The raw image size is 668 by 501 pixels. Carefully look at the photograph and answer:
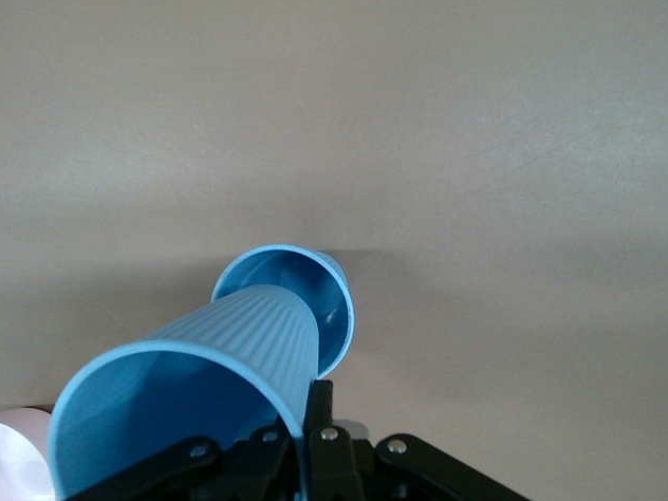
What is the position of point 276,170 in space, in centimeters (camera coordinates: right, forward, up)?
(-4.6, 33.1, 6.4)

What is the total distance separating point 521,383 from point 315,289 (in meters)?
0.181

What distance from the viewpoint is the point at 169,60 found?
332 millimetres

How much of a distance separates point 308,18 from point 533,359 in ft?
1.047

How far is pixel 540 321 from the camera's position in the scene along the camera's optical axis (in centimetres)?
31.6

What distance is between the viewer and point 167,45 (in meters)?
0.331

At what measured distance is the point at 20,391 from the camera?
390mm

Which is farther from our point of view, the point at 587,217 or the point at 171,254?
the point at 171,254

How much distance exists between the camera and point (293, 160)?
12.92 inches

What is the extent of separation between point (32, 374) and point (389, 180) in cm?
37.8

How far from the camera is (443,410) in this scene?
0.334 m

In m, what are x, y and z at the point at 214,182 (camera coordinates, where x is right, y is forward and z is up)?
(-0.099, 0.339, 0.056)

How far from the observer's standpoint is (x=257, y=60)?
0.323 m

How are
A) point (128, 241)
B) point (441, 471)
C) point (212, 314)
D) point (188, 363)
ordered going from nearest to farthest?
1. point (441, 471)
2. point (212, 314)
3. point (188, 363)
4. point (128, 241)

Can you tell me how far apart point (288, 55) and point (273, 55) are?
0.012 m

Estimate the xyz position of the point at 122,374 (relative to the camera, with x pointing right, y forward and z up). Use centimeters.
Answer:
(-8.0, 15.4, -4.7)

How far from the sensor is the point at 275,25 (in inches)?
12.52

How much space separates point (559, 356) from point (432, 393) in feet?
0.338

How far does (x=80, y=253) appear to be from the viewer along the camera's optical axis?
0.363m

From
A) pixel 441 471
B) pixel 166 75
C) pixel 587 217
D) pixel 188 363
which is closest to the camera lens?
pixel 441 471

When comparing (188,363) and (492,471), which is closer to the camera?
(188,363)

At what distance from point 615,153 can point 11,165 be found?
0.497 meters

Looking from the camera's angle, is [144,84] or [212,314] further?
[144,84]
